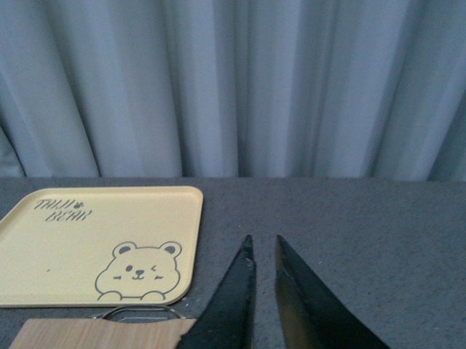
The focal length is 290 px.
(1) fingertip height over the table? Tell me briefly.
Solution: I'd estimate 23 cm.
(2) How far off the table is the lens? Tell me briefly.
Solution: It's 30 cm up.
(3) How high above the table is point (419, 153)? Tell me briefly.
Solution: Its height is 5 cm.
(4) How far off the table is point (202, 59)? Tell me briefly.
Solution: It's 22 cm up.
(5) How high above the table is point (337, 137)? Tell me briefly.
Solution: Its height is 8 cm.
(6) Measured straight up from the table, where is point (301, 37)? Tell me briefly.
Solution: It's 25 cm up.
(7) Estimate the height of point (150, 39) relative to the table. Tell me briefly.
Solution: Its height is 25 cm.
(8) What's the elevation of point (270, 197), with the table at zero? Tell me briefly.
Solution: Its height is 0 cm.
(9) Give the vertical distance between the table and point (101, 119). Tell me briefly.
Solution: It's 12 cm up.
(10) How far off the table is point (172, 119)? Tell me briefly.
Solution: Its height is 12 cm.
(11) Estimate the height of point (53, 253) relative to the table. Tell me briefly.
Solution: Its height is 0 cm.
